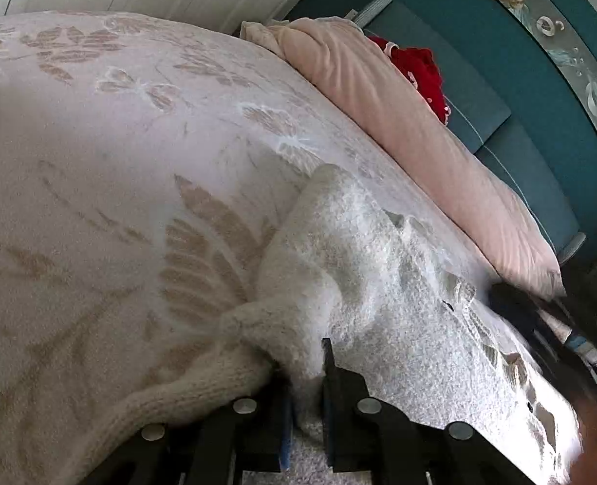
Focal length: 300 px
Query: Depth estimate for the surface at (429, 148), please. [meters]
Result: 0.670 meters
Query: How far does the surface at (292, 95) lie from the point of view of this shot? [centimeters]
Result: 42.8 centimeters
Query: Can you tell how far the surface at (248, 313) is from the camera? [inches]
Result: 3.8 inches
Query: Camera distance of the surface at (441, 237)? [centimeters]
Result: 48.1 centimeters
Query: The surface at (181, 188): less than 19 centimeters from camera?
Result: Yes
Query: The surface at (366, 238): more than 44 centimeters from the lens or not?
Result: No
